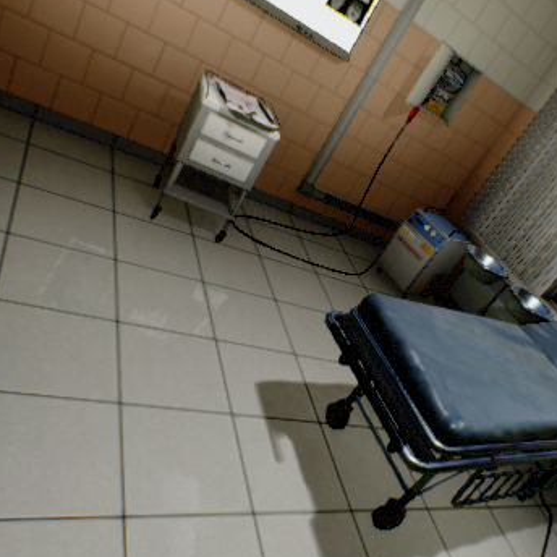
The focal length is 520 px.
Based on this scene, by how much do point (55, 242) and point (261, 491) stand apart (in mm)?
1663

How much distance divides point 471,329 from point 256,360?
1165mm

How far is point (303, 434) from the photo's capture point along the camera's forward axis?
2.57m

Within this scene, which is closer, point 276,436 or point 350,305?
point 276,436

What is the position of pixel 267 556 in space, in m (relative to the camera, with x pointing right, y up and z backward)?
(-0.03, -1.06, -1.97)

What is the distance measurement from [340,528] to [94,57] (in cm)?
326

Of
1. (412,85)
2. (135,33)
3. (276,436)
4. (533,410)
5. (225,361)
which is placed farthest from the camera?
(412,85)

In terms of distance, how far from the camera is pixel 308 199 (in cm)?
471

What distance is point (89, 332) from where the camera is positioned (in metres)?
2.49

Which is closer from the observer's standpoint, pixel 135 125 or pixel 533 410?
pixel 533 410

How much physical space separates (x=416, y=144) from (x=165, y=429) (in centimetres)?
345

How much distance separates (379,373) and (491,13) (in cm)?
339

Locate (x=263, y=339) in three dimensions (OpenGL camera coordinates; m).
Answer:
(-0.07, -0.36, -3.05)

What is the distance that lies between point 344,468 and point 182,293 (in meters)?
1.31

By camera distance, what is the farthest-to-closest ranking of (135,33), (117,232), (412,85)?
(412,85) > (135,33) > (117,232)

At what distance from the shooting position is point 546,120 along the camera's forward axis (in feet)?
13.7

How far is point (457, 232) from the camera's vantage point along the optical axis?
13.7ft

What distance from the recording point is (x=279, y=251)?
4.01 m

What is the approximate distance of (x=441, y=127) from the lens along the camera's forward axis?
178 inches

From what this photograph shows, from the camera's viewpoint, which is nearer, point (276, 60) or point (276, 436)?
point (276, 436)

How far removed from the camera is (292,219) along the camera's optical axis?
467 cm

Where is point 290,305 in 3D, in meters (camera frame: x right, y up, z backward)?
(0.10, -0.18, -3.50)

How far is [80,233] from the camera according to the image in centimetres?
304
